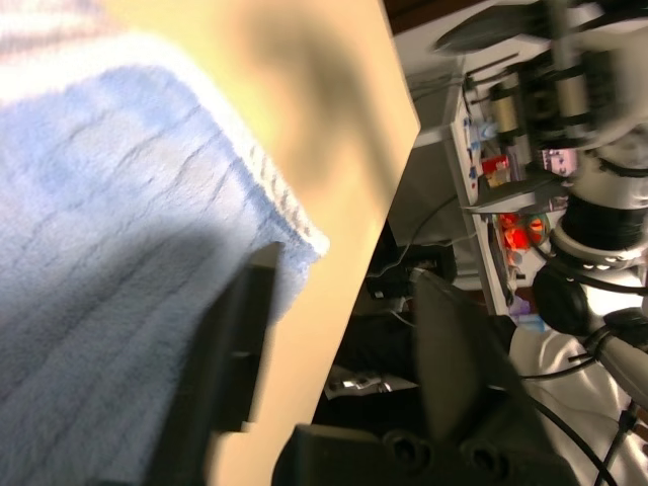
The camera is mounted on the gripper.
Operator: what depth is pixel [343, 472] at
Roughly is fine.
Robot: Approximately 6 cm.
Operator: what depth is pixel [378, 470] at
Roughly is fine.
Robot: Approximately 6 cm.
